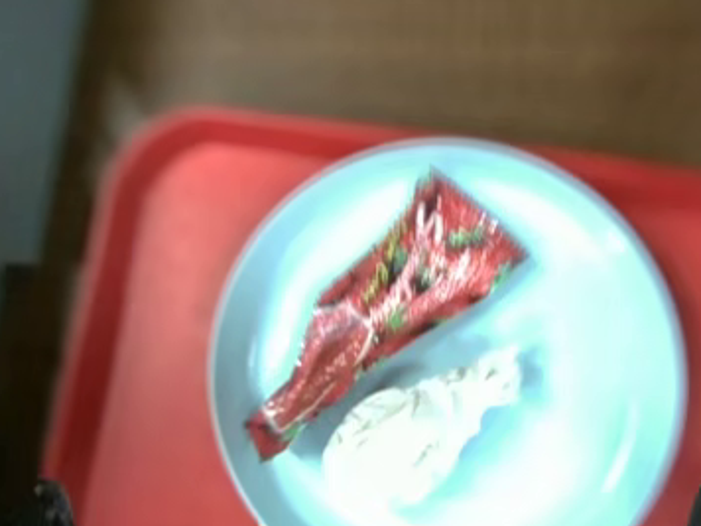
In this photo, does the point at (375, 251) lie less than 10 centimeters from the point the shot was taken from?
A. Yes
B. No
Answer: B.
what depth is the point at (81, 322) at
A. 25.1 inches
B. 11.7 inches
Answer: B.
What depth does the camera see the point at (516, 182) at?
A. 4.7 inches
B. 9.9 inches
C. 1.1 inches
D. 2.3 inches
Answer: B.
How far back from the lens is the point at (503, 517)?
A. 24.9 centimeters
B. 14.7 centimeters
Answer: A.
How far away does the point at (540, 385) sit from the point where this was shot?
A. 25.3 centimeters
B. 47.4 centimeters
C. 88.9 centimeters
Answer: A.
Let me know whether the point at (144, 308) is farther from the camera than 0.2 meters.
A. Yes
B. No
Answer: A.
